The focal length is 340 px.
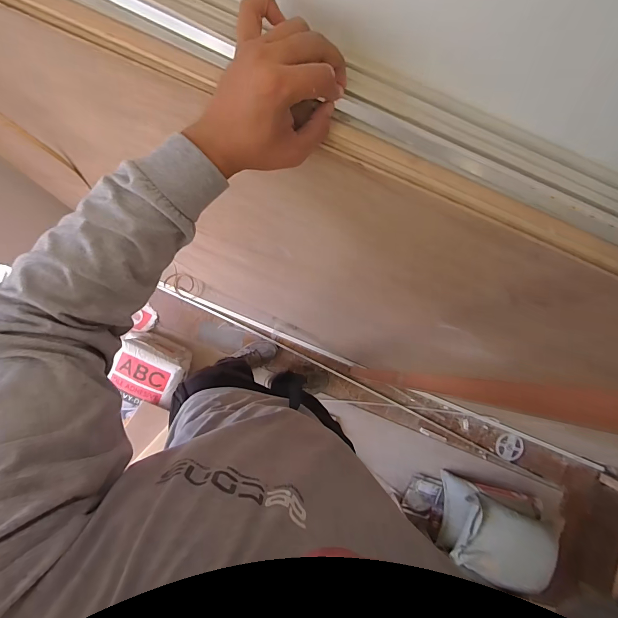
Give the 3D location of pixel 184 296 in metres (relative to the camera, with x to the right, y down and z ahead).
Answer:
(-0.536, -0.052, 1.470)

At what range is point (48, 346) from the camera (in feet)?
0.874

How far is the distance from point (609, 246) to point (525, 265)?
0.254ft

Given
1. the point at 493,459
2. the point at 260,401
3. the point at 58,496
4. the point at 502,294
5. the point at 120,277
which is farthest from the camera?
the point at 493,459

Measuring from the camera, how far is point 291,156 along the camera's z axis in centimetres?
32.1

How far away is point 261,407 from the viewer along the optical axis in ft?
1.782

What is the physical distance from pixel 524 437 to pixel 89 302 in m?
1.800

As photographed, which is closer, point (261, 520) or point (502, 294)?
point (261, 520)

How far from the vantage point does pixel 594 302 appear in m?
0.441

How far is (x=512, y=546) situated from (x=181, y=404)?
4.584 feet

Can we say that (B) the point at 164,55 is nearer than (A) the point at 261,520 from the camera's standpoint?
No

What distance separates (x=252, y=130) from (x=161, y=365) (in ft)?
3.836

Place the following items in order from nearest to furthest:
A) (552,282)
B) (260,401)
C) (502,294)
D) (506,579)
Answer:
1. (552,282)
2. (502,294)
3. (260,401)
4. (506,579)

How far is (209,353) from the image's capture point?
1517 millimetres

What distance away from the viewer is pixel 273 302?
148.3 centimetres

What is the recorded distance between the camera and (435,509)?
149.0 centimetres

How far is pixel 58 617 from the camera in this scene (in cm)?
17.5

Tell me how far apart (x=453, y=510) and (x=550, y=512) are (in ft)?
1.655

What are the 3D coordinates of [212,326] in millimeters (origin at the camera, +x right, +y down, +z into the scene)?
(-425, 79, 1507)

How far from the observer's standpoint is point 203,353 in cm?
151.2

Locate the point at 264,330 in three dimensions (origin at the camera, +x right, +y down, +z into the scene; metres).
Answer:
(-0.196, 0.093, 1.500)

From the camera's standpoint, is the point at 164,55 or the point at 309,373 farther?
the point at 309,373

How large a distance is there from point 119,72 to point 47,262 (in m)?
0.226
